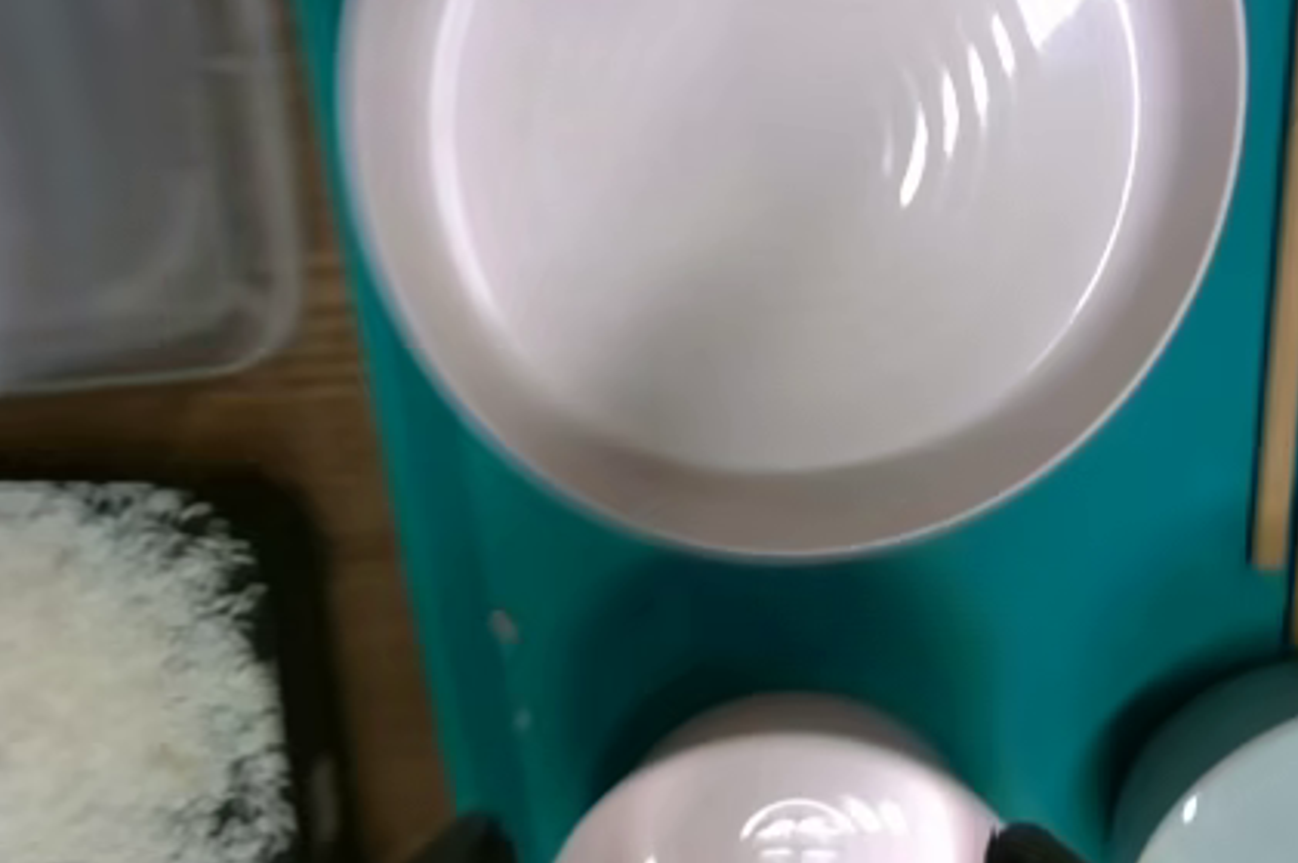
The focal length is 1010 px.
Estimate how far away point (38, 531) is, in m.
0.265
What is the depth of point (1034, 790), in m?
0.270
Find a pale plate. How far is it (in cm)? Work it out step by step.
Pixel: (790, 198)
Endpoints: (374, 255), (1207, 255)
Apparent span = 1207 − 374 = 833 px
Real span ≈ 18.0 cm
Depth = focal length × real span ÷ apparent span = 1010 × 18.0 ÷ 833 = 21.8 cm
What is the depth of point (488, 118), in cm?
22.5
